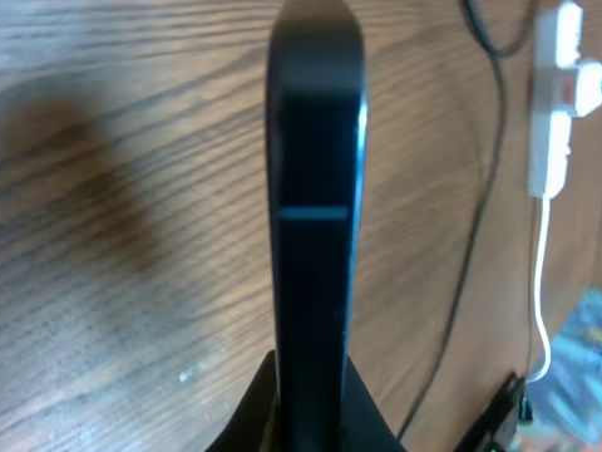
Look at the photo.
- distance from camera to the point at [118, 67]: 16.6 centimetres
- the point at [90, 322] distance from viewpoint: 17.8 centimetres
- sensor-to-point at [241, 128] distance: 20.8 centimetres
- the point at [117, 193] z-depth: 17.5 centimetres
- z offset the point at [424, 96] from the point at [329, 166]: 26.1 centimetres
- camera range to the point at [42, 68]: 15.0 centimetres
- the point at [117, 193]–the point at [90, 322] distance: 5.7 centimetres
